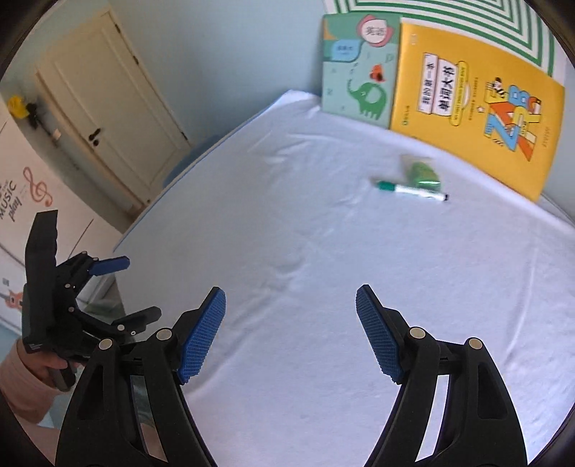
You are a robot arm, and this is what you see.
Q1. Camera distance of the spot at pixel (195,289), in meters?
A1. ~0.299 m

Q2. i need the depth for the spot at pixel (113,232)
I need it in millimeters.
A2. ~1336 mm

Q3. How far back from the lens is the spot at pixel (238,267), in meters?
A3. ~0.300 m

